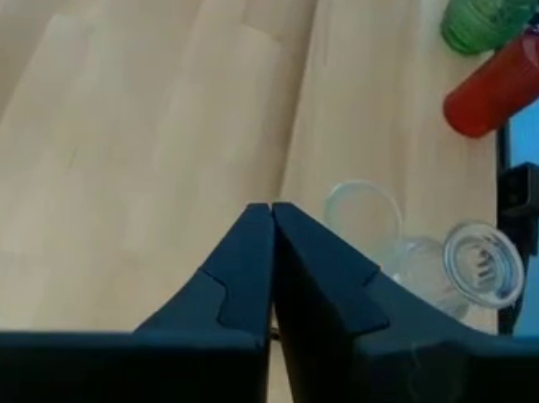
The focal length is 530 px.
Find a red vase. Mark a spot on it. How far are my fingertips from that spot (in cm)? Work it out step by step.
Where the fingertips would meet: pixel (266, 224), depth ≈ 11.0 cm
Red vase: pixel (531, 66), depth ≈ 42.4 cm
Forward = object depth - fingertip depth = 42.4 - 11.0 = 31.4 cm
Right of the fingertips ≈ 24.3 cm
Down from the fingertips ≈ -7.1 cm
Distance = sqrt(forward^2 + right^2 + down^2) = sqrt(31.4^2 + 24.3^2 + (-7.1)^2) = 40.3 cm
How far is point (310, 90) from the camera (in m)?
0.50
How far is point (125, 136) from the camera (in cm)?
49.5
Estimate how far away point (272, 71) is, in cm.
55.6
